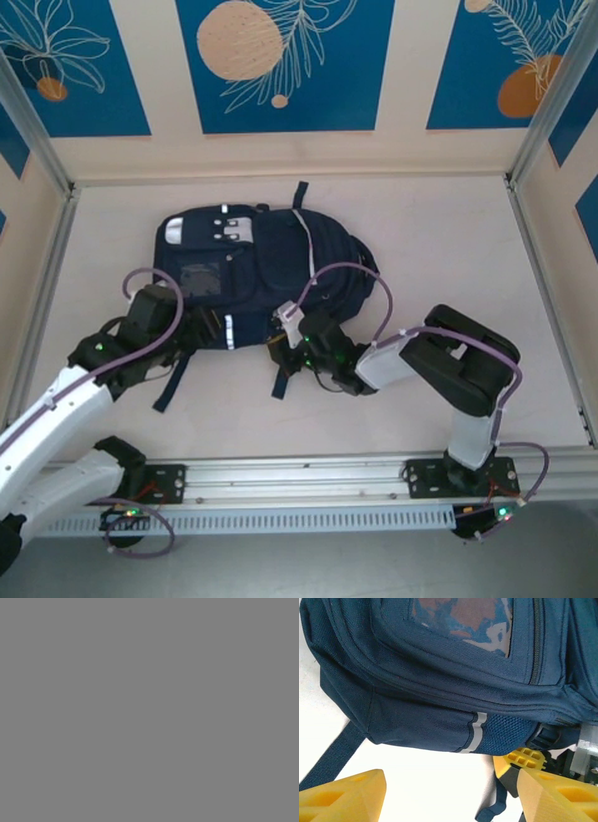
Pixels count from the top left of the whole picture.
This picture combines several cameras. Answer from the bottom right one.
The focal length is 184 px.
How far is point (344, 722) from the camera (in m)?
0.20
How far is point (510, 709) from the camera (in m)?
0.15
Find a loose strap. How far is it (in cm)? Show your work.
Location: (332, 757)
Opposite edges: (322, 754), (341, 769)
Size in the image = √((341 - 322)² + (769 - 754)²) = 24 px
Physical size ≈ 2.5 cm
Depth = focal length · physical size / size in the image = 184 · 2.5 / 24 = 19.2 cm
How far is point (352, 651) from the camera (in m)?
0.11
